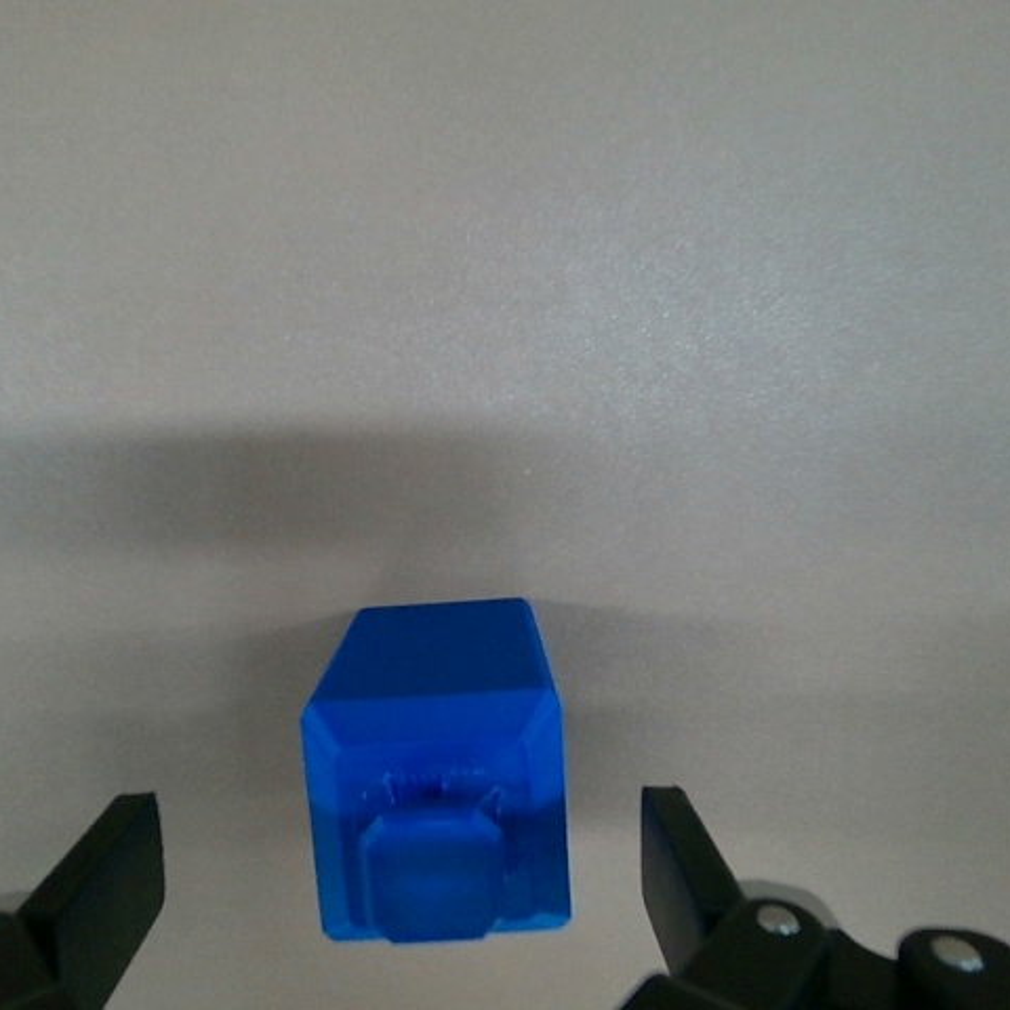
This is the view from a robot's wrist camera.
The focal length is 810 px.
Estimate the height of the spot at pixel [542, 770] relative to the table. roughly 6.4 cm
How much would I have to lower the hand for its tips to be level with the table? roughly 5.3 cm
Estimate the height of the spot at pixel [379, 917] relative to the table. roughly 7.2 cm
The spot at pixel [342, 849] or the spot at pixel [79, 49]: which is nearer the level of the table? the spot at pixel [79, 49]
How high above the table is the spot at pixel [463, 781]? roughly 6.6 cm
